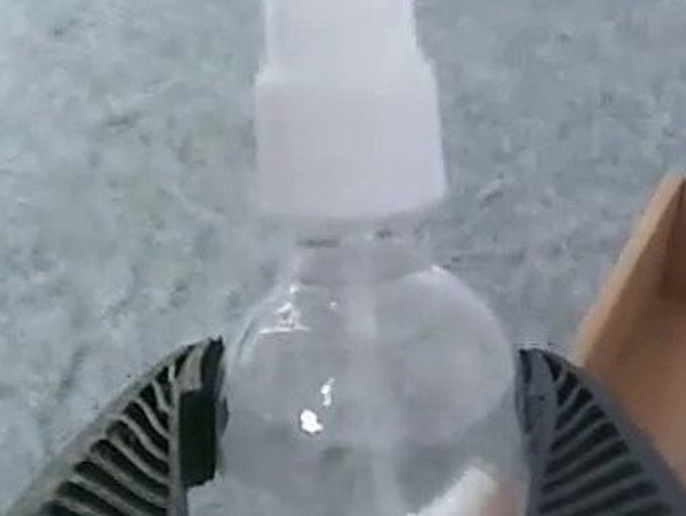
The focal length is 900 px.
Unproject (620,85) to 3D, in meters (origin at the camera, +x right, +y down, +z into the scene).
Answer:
(0.124, -0.077, 0.393)

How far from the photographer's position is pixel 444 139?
14.48 inches

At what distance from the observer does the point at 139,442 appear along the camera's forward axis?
0.106 m

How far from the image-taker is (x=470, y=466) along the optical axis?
4.76 inches

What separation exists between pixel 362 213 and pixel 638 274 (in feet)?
0.552

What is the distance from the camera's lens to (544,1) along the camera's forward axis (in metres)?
0.446

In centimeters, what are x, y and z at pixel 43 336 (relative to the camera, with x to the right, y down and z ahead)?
(-9.6, 2.5, 30.4)

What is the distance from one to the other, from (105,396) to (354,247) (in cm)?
19.4

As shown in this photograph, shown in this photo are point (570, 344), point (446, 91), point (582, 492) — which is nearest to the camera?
point (582, 492)

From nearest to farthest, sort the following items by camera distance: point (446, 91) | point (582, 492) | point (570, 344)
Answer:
point (582, 492), point (570, 344), point (446, 91)

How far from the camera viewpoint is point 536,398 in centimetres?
11.7

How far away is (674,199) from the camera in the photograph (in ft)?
0.870

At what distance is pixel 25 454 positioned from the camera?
274mm

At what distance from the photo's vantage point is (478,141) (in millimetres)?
367

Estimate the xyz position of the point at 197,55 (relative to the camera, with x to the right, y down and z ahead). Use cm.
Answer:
(-6.7, -9.3, 41.6)

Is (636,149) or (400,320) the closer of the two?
(400,320)

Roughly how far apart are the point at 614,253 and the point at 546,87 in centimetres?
10.4

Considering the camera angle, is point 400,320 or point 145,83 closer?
point 400,320

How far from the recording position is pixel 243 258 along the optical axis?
1.060 feet

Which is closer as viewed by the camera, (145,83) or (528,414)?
(528,414)

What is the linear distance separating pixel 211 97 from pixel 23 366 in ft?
0.482

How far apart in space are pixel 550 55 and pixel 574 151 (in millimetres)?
72

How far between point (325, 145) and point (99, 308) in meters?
0.224
